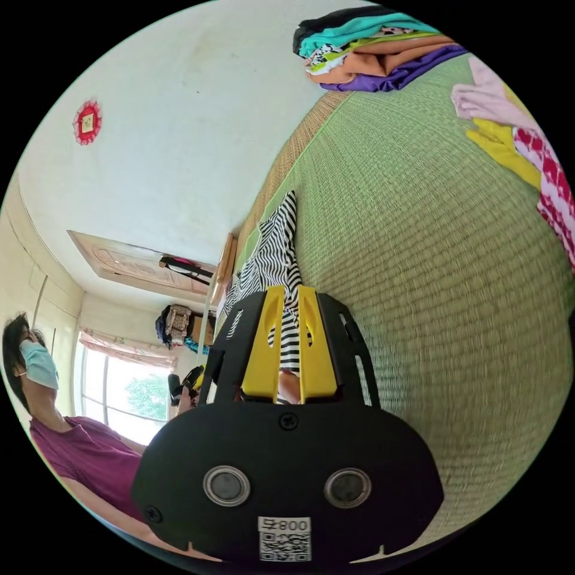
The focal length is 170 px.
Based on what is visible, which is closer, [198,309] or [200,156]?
[200,156]

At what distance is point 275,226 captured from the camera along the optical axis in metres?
0.375

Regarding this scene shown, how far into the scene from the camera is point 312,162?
29.0 cm

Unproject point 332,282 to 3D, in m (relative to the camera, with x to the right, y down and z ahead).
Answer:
(0.047, -0.011, 0.183)

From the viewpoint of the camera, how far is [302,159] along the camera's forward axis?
0.348m

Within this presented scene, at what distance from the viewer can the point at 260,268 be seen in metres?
0.417

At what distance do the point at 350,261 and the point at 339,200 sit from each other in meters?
0.095

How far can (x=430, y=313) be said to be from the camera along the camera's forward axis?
86 millimetres

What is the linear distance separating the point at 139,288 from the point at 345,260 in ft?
9.227

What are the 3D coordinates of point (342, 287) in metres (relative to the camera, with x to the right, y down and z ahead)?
(0.054, -0.005, 0.167)

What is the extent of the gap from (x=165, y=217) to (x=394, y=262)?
1.277 m

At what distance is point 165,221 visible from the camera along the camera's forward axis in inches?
35.64

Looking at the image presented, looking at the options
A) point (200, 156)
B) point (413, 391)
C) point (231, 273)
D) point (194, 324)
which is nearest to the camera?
point (413, 391)

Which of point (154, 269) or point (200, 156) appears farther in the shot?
point (154, 269)

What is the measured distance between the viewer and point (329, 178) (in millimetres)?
228

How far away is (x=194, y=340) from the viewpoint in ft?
7.910

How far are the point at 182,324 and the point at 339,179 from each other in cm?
273.9

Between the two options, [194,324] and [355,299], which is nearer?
[355,299]

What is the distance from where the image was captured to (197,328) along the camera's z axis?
8.223 ft

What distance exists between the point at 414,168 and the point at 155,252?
5.705 feet

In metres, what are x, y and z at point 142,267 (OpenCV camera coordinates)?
(-1.709, -0.289, 1.488)

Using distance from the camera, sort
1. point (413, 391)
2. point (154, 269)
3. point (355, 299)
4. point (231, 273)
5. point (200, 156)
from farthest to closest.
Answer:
point (154, 269)
point (231, 273)
point (200, 156)
point (355, 299)
point (413, 391)

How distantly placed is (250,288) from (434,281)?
1.498ft
